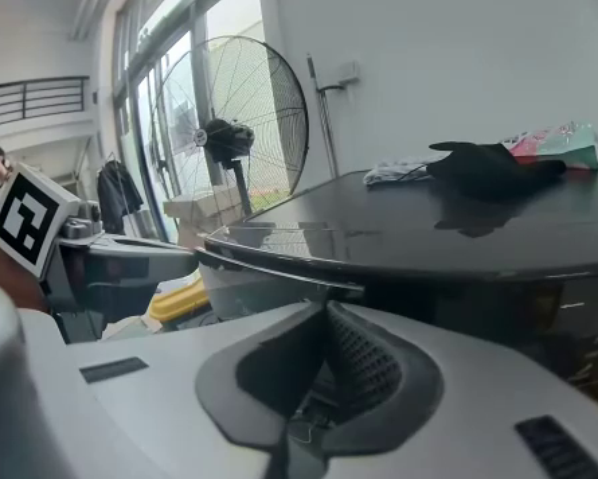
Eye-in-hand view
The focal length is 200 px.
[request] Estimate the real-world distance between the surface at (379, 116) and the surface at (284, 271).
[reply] 0.807 m.
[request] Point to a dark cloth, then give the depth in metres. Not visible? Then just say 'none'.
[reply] (481, 167), 0.152 m
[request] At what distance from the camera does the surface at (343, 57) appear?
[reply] 0.625 m.
